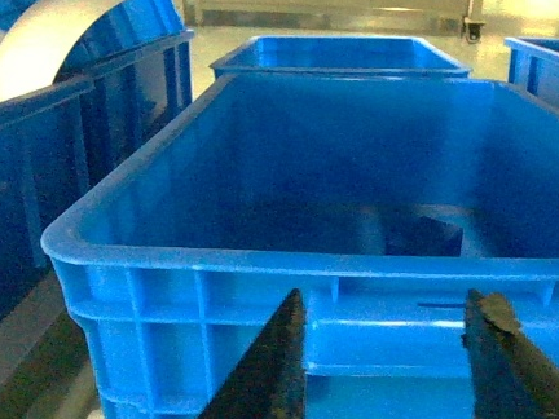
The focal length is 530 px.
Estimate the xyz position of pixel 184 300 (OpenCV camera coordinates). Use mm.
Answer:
(-37, 36, 213)

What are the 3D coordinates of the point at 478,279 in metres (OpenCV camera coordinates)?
(0.075, 0.027, 0.193)

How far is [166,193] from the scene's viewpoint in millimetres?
336

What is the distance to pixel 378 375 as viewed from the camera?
200mm

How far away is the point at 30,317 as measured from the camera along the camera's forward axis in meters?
0.411

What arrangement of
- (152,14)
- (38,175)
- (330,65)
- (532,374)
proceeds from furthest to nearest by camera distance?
1. (330,65)
2. (152,14)
3. (38,175)
4. (532,374)

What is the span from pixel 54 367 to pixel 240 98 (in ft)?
1.042

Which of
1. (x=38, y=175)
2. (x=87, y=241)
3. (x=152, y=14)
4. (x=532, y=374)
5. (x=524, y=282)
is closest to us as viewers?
(x=532, y=374)

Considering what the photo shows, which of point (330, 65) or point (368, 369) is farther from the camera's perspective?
point (330, 65)

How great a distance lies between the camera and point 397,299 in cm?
19.7

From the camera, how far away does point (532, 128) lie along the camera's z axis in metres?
0.455

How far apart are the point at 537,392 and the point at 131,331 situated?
18.1 cm

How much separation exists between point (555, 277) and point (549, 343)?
0.085 ft

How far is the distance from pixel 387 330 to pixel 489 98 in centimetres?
44.0

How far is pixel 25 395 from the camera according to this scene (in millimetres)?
367

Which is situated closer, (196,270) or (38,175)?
(196,270)

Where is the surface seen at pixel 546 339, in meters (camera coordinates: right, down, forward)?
(0.100, 0.049, 0.188)

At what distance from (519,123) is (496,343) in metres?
0.462

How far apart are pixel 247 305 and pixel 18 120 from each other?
32.2 centimetres

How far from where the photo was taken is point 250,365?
0.080m

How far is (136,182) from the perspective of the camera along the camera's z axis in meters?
0.288

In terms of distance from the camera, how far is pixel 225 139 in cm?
52.7

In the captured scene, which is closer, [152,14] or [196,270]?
[196,270]
